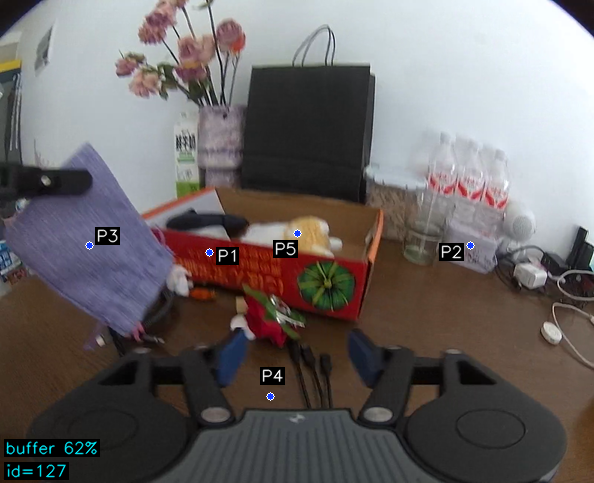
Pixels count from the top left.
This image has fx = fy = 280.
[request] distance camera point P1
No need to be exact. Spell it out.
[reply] three hundred three millimetres
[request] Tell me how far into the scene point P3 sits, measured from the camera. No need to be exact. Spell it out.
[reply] one hundred fifty-seven millimetres
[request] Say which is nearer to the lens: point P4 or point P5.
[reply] point P4
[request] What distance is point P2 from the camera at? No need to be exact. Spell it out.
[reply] four hundred twenty-five millimetres
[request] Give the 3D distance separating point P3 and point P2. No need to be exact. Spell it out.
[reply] five hundred thirty millimetres
